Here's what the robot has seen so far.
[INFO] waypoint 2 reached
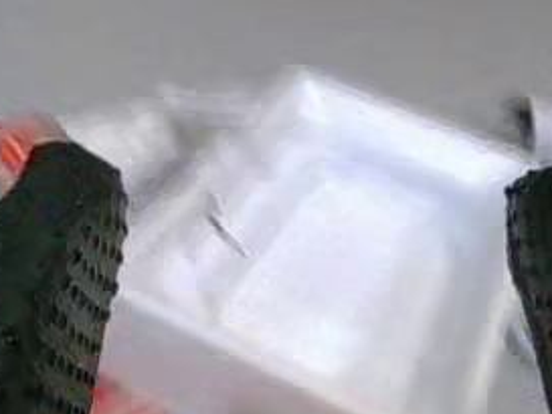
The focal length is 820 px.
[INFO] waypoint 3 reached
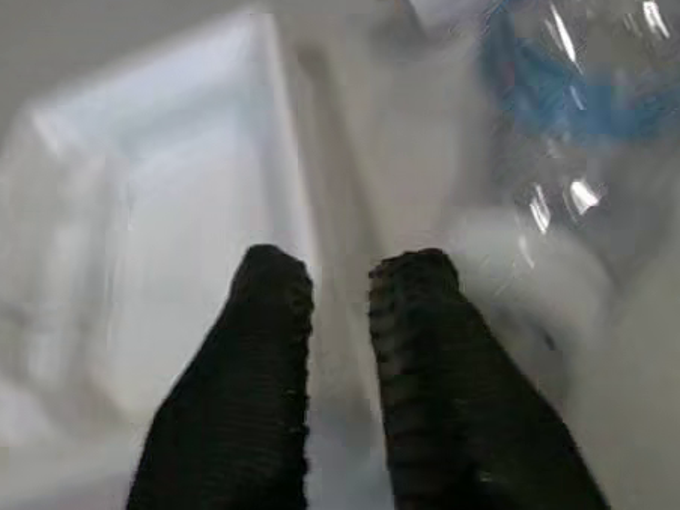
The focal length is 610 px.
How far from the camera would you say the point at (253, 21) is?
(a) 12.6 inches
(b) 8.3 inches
b
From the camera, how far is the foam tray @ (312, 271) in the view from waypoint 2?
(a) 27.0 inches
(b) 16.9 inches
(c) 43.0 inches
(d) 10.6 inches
d
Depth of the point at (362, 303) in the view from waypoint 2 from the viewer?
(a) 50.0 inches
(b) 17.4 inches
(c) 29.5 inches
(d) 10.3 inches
d
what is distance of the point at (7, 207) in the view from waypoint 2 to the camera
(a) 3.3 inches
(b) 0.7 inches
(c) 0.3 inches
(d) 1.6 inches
a
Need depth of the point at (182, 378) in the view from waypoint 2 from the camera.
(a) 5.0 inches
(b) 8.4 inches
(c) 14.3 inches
b
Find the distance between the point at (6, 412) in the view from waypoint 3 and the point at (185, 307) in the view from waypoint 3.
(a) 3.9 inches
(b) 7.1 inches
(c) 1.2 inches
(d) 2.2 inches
d
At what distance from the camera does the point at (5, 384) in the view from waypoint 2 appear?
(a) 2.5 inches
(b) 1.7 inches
a
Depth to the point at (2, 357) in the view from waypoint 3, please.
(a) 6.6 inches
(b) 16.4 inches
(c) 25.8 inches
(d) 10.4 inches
a
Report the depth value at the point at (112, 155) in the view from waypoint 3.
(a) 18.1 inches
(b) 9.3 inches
b
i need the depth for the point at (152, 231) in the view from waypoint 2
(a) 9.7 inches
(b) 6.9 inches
a
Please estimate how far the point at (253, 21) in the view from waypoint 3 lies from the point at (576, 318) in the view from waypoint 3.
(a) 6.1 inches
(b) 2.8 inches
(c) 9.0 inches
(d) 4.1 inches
a
